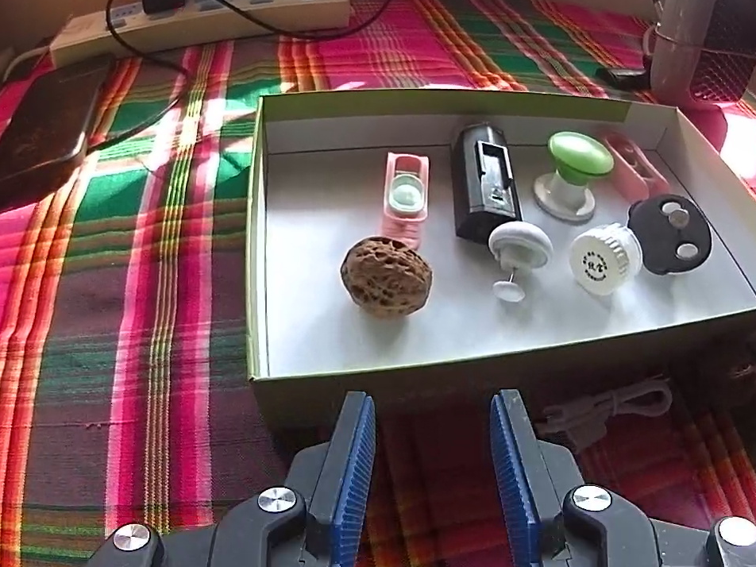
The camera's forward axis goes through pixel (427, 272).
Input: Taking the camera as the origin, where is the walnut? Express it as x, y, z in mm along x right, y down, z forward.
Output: (-15, -2, 161)
